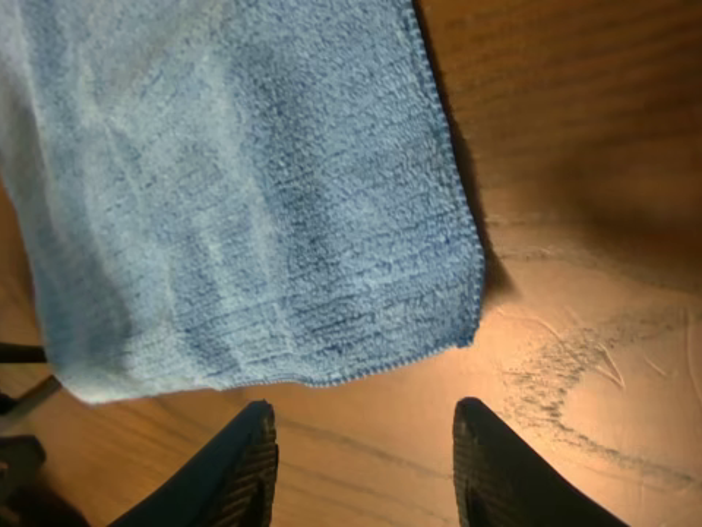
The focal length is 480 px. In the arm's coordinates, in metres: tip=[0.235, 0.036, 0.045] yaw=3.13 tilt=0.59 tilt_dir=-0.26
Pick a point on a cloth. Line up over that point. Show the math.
Cloth: at (214, 131)
Where the gripper would land: (464, 332)
Error right in the image ≈ -0.105 m
Error up in the image ≈ 0.057 m
Image right, in the arm's axes = (cos(yaw), sin(yaw)) = (cos(3.13), sin(3.13)) = (-1.000, 0.012)
Image up, in the arm's axes = (-sin(yaw), cos(yaw)) = (-0.012, -1.000)
Move = error right × image right + error up × image up = -0.105 × (-1.000, 0.012) + 0.057 × (-0.012, -1.000) = (0.104, -0.058) m
Target = tip + move = (0.235, 0.036) + (0.104, -0.058) = (0.339, -0.022) m
Distance to move = √(0.104² + (-0.058)²) = 0.119 m
Lined up before the move (within 0.02 m)? 0.119 ≥ 0.02, so no
